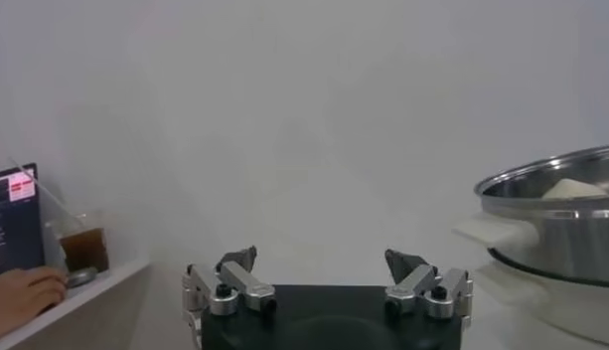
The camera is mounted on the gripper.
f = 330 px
Estimate depth: the spot at x=40, y=42.
(A) 125.1cm
(B) 69.6cm

(B) 69.6cm

How far away from the viewer does the spot at x=355, y=144 sit?
(A) 37.2cm
(B) 20.9cm
(C) 66.2cm
(D) 11.8cm

(C) 66.2cm

how far apart the spot at x=355, y=144 and the spot at x=40, y=42
(A) 48.4cm
(B) 70.1cm
(C) 101.4cm
(D) 33.4cm

(B) 70.1cm

